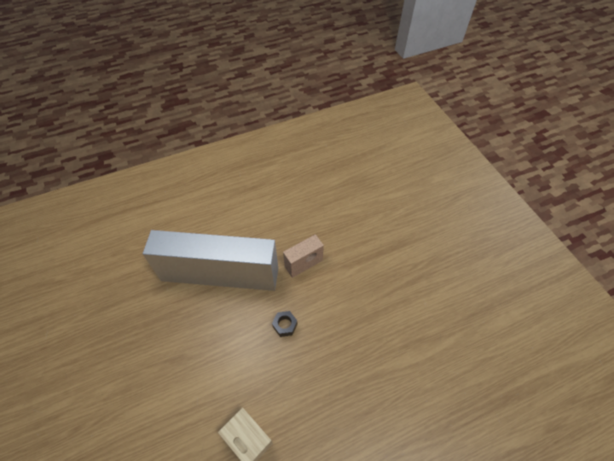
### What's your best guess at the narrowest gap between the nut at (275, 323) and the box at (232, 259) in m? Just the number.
0.050

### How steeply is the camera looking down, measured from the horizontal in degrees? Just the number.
57

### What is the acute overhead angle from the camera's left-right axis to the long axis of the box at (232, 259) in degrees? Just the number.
5

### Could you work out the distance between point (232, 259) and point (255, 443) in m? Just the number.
0.279

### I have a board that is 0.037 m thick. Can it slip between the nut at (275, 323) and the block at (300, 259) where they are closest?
yes

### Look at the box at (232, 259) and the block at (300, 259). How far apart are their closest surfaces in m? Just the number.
0.012

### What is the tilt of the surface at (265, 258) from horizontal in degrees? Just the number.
0

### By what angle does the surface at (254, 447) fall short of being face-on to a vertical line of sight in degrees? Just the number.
0

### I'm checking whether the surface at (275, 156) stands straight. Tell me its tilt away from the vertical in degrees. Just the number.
90

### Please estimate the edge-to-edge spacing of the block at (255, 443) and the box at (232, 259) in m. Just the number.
0.212

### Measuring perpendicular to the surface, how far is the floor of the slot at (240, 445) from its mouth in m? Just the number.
0.009

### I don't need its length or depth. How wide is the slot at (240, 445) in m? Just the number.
0.010

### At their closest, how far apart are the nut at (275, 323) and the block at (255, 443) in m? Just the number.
0.131

